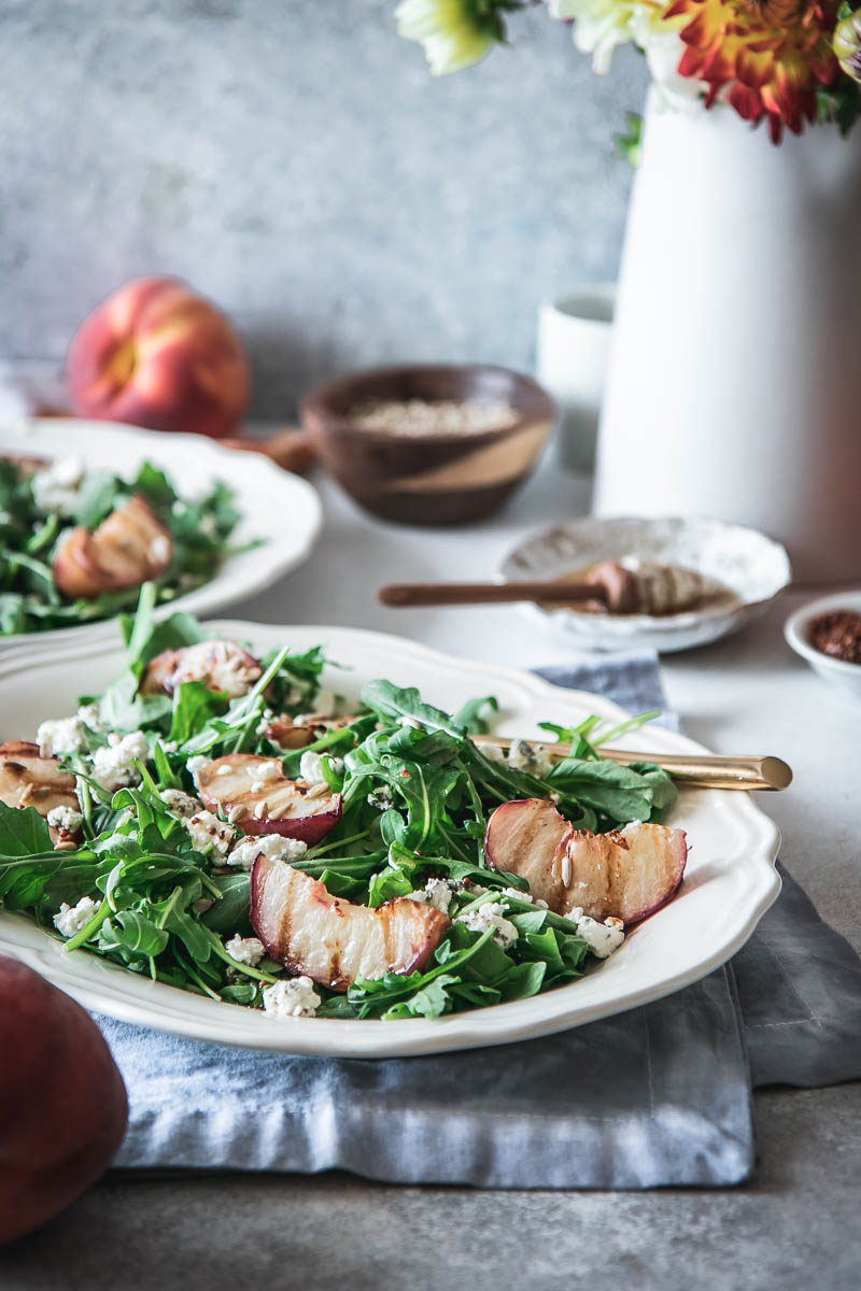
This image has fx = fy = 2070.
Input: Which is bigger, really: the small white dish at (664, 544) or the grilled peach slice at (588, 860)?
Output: the small white dish
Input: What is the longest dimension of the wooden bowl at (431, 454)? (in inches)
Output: 3.8 inches
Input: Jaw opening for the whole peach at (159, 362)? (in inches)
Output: 2.7 inches
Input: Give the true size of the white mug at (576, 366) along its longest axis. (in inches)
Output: 3.2 inches
